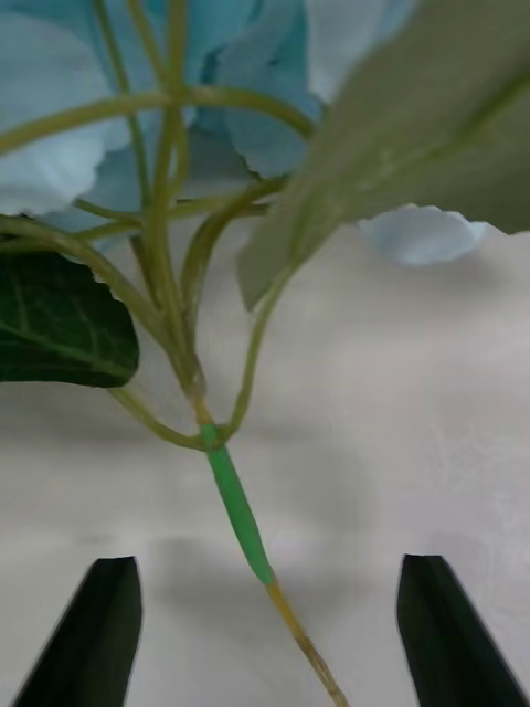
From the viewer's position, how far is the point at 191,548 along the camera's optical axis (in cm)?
11.7

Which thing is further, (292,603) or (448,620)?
(292,603)

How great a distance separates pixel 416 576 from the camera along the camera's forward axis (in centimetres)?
9.9

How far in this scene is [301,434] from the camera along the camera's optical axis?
110mm

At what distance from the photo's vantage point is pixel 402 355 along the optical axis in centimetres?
10.6

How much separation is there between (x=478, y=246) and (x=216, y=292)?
0.062 m

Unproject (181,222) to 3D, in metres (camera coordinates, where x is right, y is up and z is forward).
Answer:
(-0.017, 0.030, 0.097)

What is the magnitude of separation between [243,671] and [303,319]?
10.4 centimetres

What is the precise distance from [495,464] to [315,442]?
0.155 ft

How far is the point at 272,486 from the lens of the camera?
4.45 inches

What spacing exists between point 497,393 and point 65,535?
11.8 centimetres

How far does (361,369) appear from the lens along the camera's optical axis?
106mm

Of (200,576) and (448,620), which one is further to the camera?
(200,576)

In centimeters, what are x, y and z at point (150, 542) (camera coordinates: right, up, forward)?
(-2.9, -5.1, 11.7)

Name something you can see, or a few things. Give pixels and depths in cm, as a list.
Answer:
- green stem [236, 508]: 11.1 cm

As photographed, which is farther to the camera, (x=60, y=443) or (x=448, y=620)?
(x=60, y=443)

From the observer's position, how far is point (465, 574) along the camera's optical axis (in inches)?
4.68

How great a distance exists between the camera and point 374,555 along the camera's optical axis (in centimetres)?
11.7
